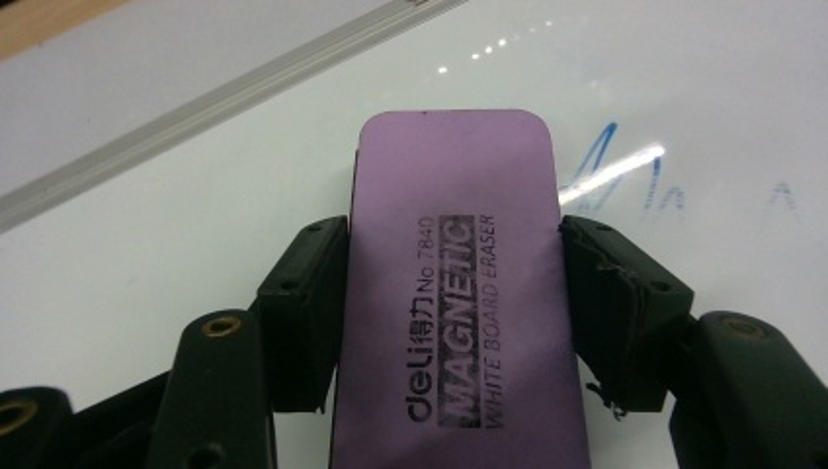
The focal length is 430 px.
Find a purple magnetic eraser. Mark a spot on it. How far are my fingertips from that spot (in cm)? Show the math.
Where the fingertips would meet: at (450, 263), depth ≈ 11.4 cm
Purple magnetic eraser: at (457, 385), depth ≈ 7.8 cm
Forward = object depth - fingertip depth = 7.8 - 11.4 = -3.6 cm
Right of the fingertips ≈ -0.2 cm
Down from the fingertips ≈ 2.0 cm
Total distance = √(forward² + right² + down²) = √((-3.6)² + (-0.2)² + 2.0²) = 4.1 cm
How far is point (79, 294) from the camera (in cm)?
15.4
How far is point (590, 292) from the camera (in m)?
0.078
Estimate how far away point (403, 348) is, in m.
0.081
